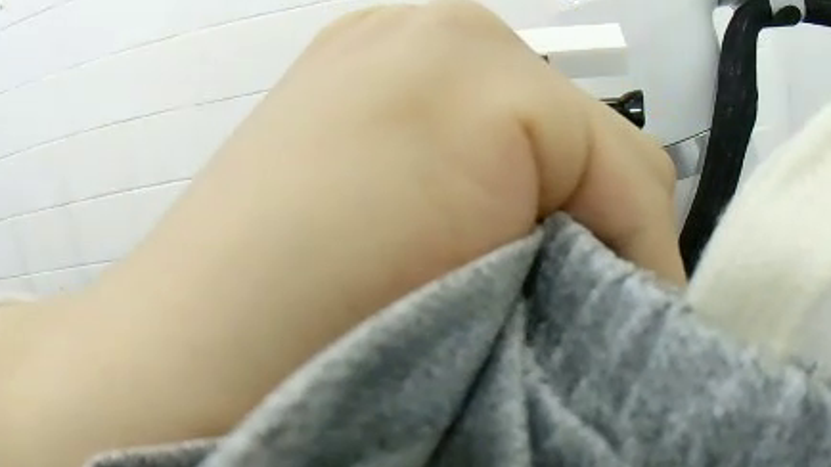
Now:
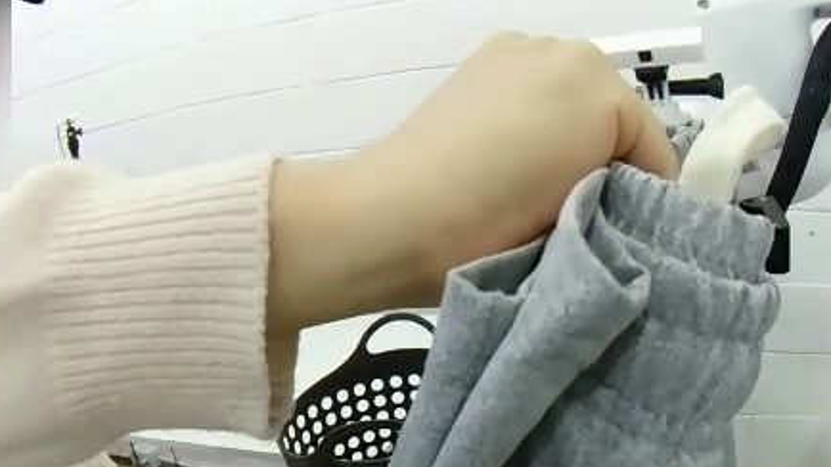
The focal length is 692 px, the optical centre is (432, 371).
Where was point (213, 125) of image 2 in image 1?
[86, 157]
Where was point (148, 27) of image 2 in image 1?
[15, 58]
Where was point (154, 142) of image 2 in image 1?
[26, 179]
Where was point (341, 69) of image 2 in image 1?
[216, 90]
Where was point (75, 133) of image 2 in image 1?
out of view
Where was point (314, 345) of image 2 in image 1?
hidden
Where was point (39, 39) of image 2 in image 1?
out of view
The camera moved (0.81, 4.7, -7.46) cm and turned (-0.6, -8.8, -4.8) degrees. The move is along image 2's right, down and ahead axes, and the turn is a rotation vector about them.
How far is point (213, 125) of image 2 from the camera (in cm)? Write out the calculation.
In image 1: (86, 157)
Lens distortion: too large to triangulate
Estimated depth ≈ 185.0 cm
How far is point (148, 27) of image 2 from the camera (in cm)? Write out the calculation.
In image 1: (15, 58)
Lens distortion: too large to triangulate
Estimated depth ≈ 177.4 cm
